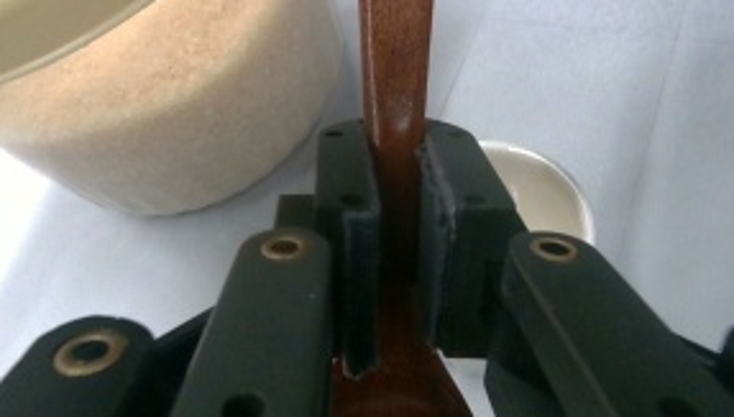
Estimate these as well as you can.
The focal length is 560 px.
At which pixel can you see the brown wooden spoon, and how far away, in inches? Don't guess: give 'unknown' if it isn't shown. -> (397,29), 3.6 inches
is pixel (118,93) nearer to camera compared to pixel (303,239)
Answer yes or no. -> No.
